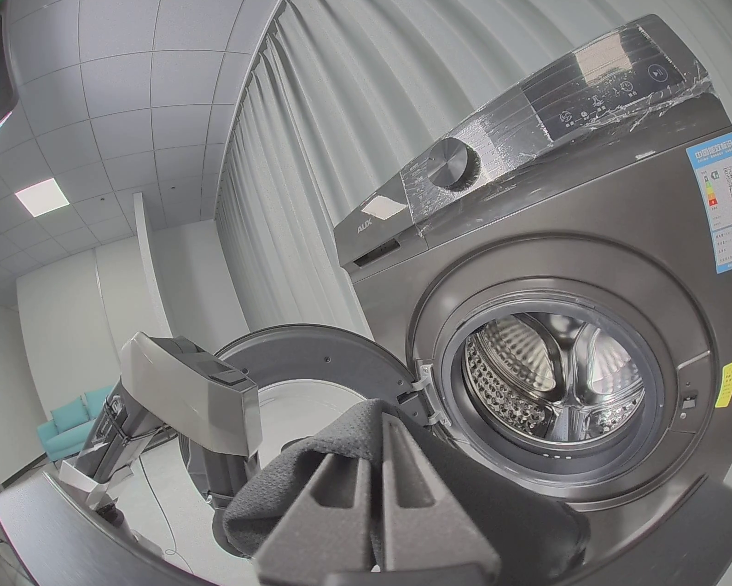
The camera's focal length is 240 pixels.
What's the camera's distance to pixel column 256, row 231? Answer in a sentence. The z-distance from the camera to pixel column 256, row 231 is 2264 mm.
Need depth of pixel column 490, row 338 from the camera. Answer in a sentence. Relative to the camera, pixel column 490, row 338 sits at a depth of 594 mm.
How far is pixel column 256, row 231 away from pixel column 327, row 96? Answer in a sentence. The distance separating pixel column 256, row 231 and pixel column 327, row 96 is roughly 1585 mm.
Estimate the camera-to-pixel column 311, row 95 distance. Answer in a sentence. The estimated depth of pixel column 311, row 95 from the camera is 1107 mm.
